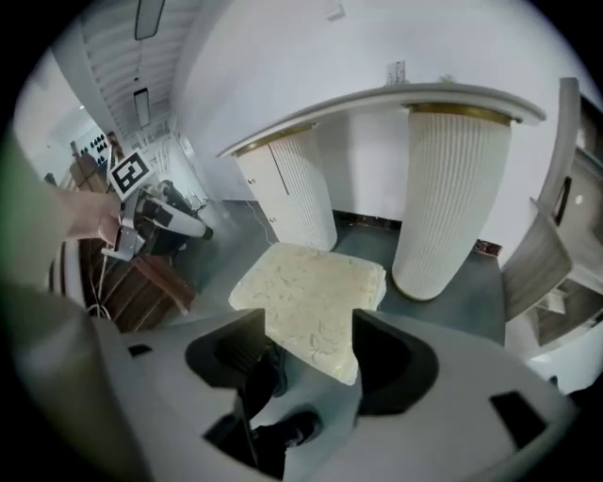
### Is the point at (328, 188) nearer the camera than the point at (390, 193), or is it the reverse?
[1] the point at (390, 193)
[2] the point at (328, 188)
1

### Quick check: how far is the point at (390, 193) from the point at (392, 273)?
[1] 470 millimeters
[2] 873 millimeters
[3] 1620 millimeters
1

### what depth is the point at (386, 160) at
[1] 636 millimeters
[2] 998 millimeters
1

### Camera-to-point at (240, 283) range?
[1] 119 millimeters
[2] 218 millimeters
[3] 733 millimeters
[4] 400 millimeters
4

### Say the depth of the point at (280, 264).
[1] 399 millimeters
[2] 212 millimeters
1

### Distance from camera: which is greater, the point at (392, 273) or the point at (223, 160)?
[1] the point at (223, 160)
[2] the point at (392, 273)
1

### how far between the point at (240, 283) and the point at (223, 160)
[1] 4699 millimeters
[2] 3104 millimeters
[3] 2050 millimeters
3

